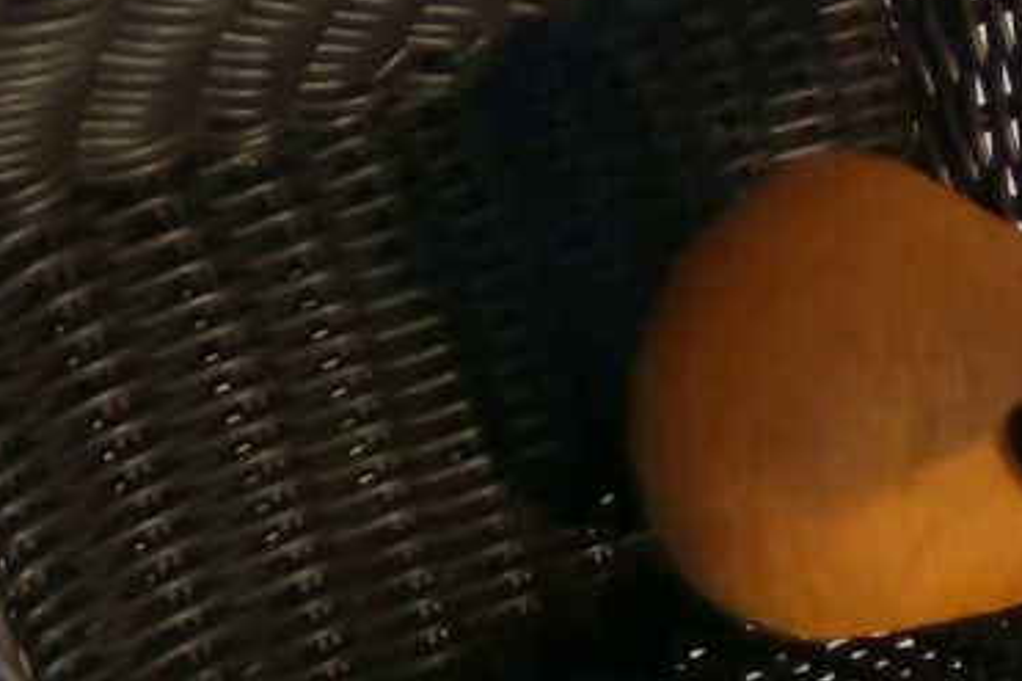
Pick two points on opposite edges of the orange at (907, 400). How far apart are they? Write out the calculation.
Real span ≈ 5.6 cm
Edge pixels: (812, 637), (984, 210)
Span in the image = √((984 - 812)² + (637 - 210)²) = 460 px
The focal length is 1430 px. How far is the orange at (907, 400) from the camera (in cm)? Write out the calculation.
Depth = focal length · real span / span in the image = 1430 · 5.6 / 460 = 17.4 cm
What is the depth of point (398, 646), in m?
0.197
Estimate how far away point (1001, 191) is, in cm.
21.9
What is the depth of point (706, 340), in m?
0.178
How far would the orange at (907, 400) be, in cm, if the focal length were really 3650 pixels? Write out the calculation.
Depth = focal length · real span / span in the image = 3650 · 5.6 / 460 = 44.4 cm
